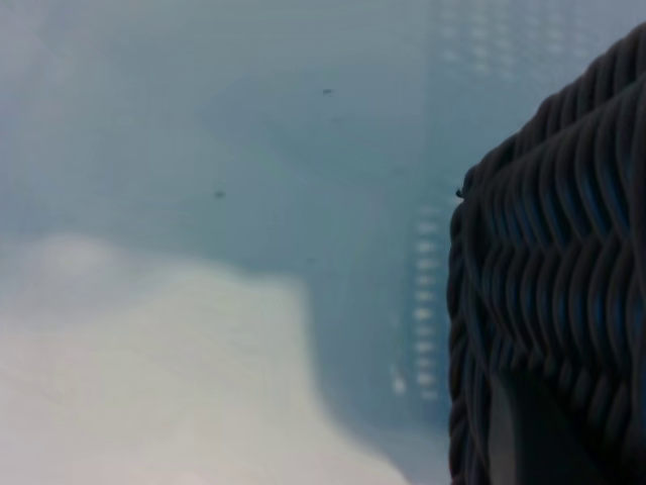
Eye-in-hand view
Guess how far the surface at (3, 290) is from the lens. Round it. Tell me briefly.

12 cm.

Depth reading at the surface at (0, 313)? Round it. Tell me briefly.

About 12 cm from the camera.

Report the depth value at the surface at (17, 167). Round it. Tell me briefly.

Close to 12 cm.

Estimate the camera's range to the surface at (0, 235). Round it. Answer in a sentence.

The surface at (0, 235) sits about 12 cm away.

